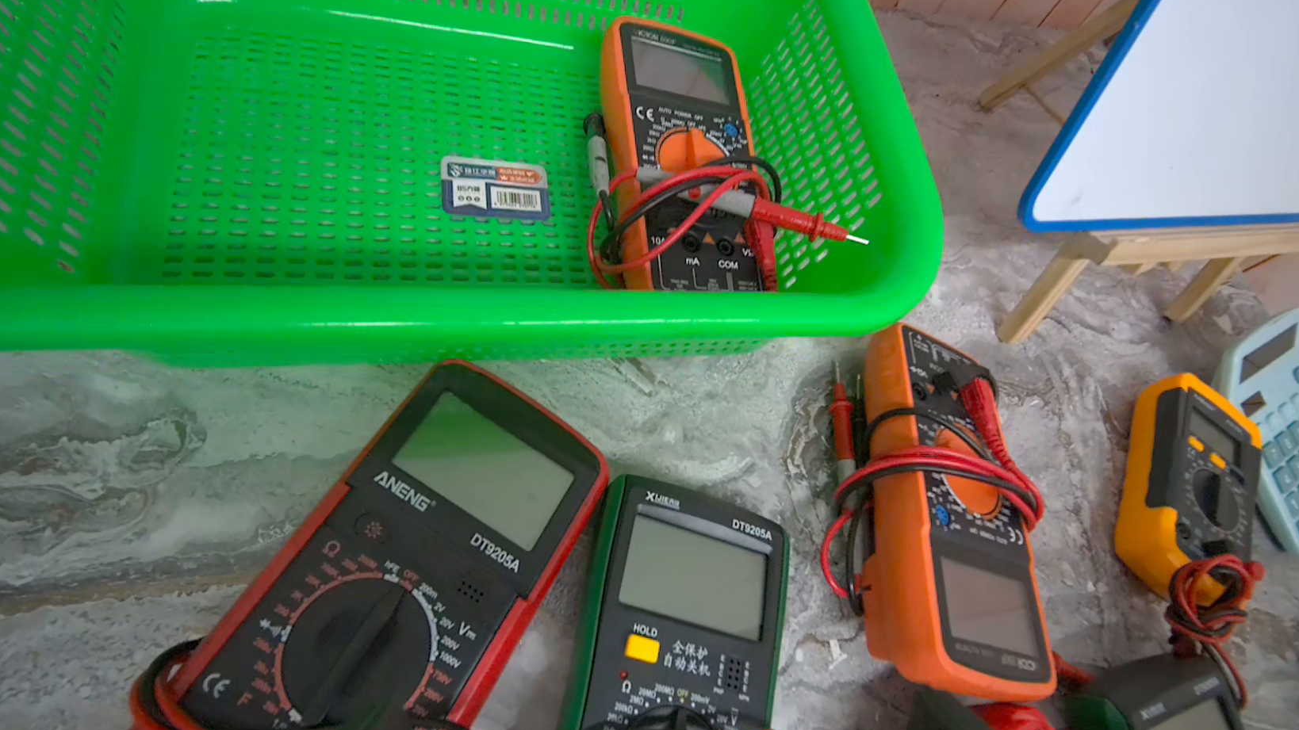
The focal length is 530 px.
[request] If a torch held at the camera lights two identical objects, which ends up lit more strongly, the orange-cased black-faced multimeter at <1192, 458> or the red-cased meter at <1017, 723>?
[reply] the red-cased meter
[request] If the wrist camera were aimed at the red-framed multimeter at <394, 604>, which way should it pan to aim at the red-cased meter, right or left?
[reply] right
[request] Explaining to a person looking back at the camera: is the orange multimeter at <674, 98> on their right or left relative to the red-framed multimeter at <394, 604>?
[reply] left
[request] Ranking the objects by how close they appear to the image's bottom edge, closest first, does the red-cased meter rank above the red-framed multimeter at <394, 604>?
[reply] yes
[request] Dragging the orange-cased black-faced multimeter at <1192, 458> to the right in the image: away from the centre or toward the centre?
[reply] away from the centre
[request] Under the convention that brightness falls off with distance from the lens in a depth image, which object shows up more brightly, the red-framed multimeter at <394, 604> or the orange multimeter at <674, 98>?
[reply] the red-framed multimeter
